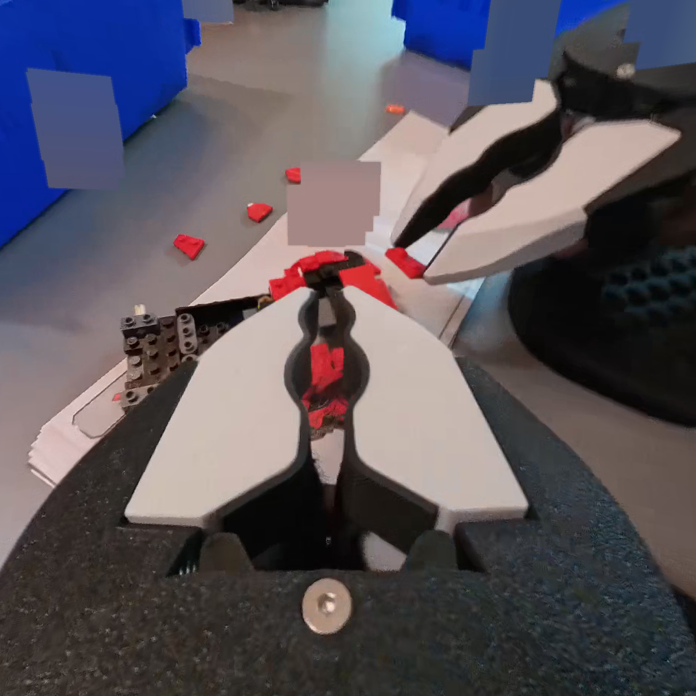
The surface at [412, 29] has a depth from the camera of 43.9 centimetres.
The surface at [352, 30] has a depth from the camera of 47.2 centimetres.
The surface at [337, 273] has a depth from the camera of 20.1 centimetres.
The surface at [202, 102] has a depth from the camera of 33.7 centimetres.
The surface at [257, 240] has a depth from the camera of 25.2 centimetres.
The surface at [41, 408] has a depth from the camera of 17.5 centimetres.
